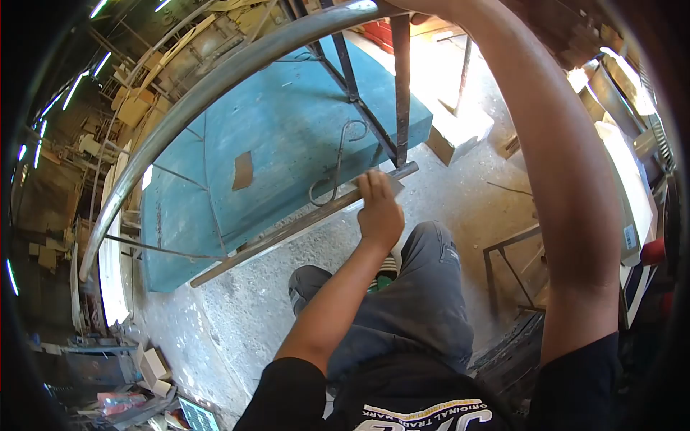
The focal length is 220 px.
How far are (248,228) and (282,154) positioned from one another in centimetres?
24.1

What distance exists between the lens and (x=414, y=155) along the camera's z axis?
115.2 cm

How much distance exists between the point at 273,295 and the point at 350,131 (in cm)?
97.7

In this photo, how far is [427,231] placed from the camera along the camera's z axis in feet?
1.919

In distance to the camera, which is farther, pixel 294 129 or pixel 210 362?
pixel 210 362

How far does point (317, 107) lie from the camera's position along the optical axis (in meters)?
0.575

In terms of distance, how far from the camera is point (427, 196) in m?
1.087

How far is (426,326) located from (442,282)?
0.121 m

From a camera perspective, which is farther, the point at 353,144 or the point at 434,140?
the point at 434,140

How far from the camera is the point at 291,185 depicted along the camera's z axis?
53.5 cm

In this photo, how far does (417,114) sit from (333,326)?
1.741ft

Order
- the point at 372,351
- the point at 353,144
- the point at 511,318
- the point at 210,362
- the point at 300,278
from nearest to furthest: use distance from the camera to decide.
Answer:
the point at 372,351, the point at 353,144, the point at 300,278, the point at 511,318, the point at 210,362

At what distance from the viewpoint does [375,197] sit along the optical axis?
0.457 metres

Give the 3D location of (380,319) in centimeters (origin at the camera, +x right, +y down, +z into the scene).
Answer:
(8.7, 22.8, 50.2)

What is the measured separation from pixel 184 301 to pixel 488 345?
2.222 metres

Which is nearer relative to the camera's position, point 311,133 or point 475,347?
point 311,133

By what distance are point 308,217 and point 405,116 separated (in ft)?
0.990

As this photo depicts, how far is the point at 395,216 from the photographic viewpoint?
45.1cm

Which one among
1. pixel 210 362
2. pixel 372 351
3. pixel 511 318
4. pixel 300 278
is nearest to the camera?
pixel 372 351

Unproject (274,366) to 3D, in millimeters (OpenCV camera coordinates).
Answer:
(-105, 209, 268)

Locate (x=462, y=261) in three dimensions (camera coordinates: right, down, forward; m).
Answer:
(0.588, 0.173, 0.983)

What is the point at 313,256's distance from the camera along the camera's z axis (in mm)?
1156

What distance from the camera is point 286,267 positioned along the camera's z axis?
117.8 cm
